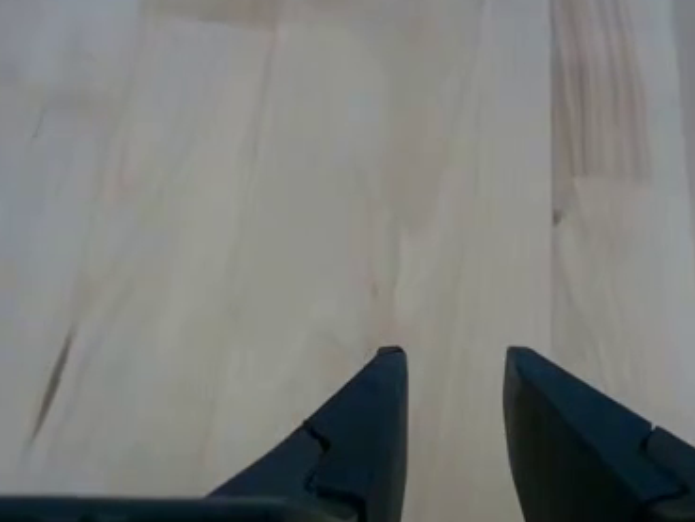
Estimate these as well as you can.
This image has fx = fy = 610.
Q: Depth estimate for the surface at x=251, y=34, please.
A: Roughly 20.7 cm.
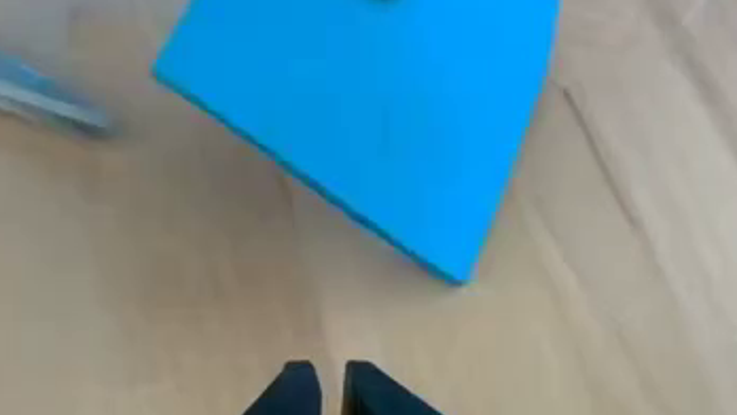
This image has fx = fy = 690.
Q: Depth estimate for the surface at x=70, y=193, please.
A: Roughly 17.1 cm.
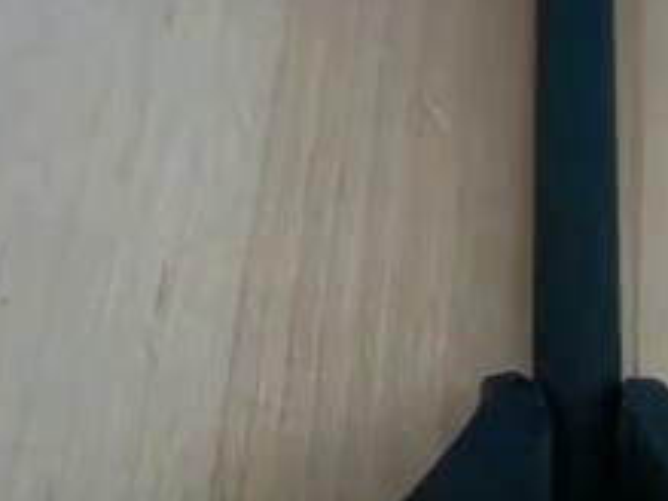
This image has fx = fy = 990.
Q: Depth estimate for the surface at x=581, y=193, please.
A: Roughly 9.8 cm.
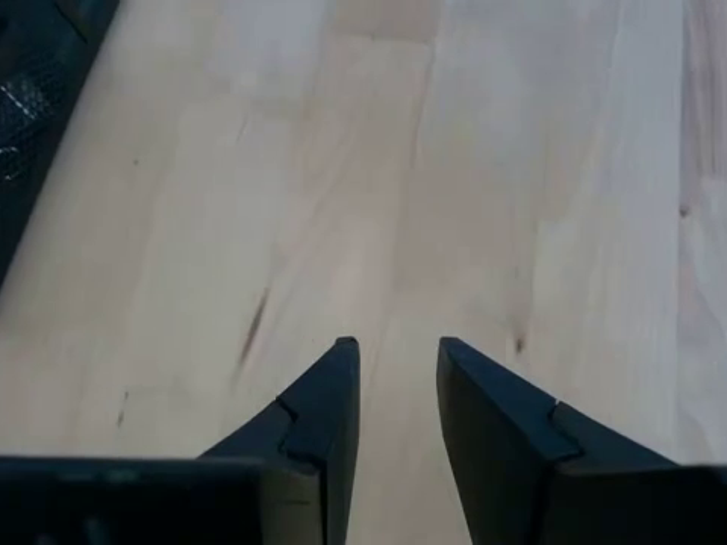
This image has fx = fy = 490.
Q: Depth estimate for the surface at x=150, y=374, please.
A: Roughly 16.0 cm.
